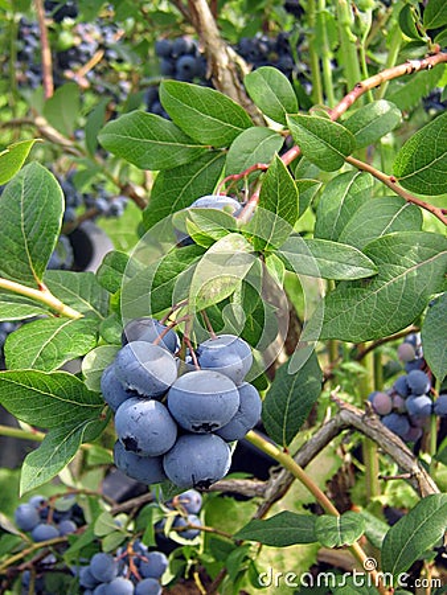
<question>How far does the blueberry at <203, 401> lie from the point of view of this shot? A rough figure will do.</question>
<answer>about 259 millimeters</answer>
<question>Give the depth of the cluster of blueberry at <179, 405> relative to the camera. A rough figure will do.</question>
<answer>about 262 millimeters</answer>
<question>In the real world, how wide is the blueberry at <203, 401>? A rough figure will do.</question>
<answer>about 15 millimeters</answer>
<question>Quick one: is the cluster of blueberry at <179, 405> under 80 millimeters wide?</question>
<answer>yes</answer>
